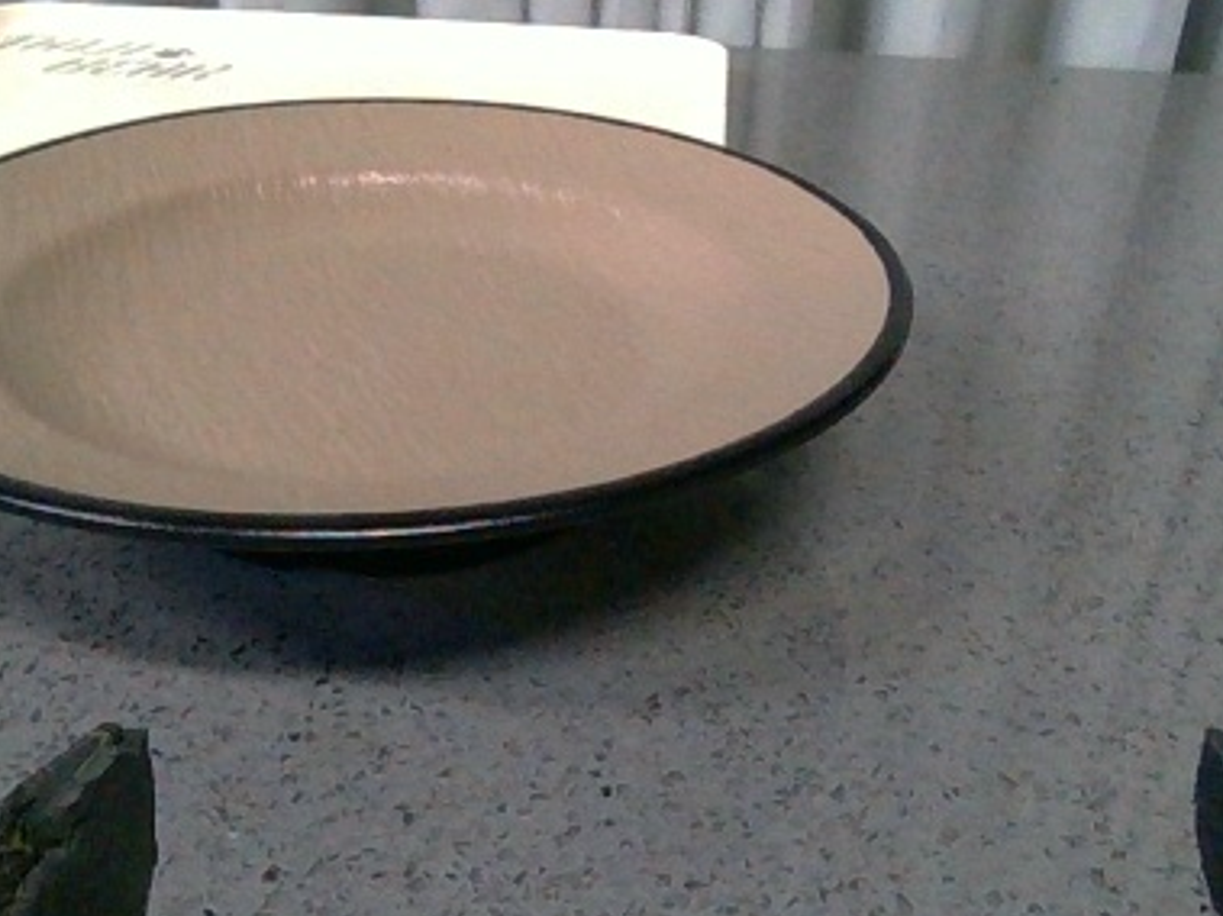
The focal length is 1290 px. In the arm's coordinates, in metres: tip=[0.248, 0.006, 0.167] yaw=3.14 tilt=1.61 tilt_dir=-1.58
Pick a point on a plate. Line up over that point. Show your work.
Plate: at (324, 330)
Spot straight below the gripper: below the image
Offset right in the image ~ -0.060 m
Offset up in the image ~ 0.205 m
Image right, in the arm's axes = (cos(yaw), sin(yaw)) = (cos(3.14), sin(3.14)) = (-1.000, 0.002)
Image up, in the arm's axes = (-sin(yaw), cos(yaw)) = (-0.002, -1.000)
Move = offset right * image right + offset up * image up = -0.060 * (-1.000, 0.002) + 0.205 * (-0.002, -1.000) = (0.060, -0.205) m
Goal = tip + move = (0.248, 0.006) + (0.060, -0.205) = (0.308, -0.199) m
Length of the move = sqrt(0.060**2 + (-0.205)**2) = 0.214 m
Lined up before moving (within 0.02 m)? 0.214 >= 0.02, so no
